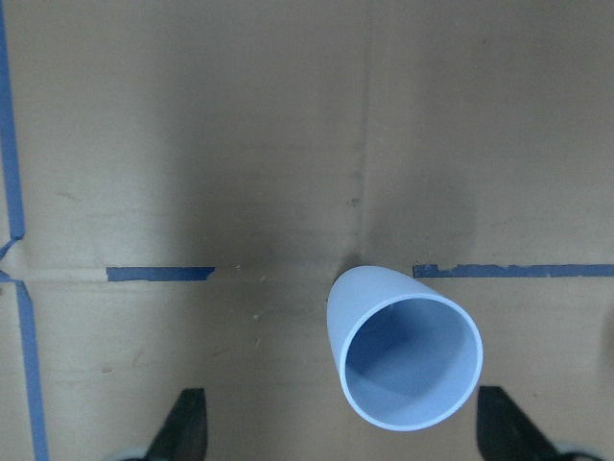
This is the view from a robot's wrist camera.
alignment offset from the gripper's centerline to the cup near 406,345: Right 6 cm, down 4 cm.
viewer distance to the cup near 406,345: 31 cm.
